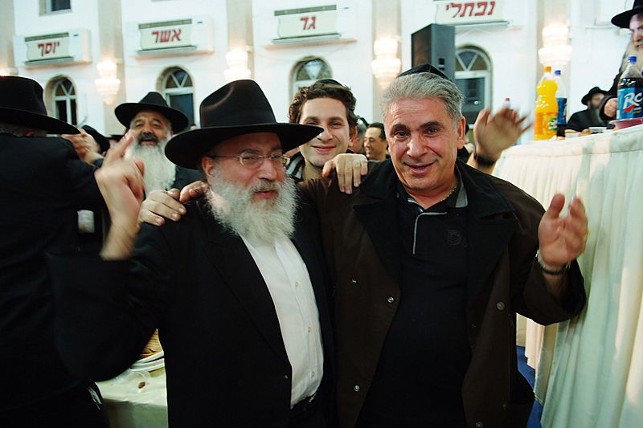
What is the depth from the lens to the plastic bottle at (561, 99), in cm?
218.6
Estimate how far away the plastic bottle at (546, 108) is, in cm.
199.6
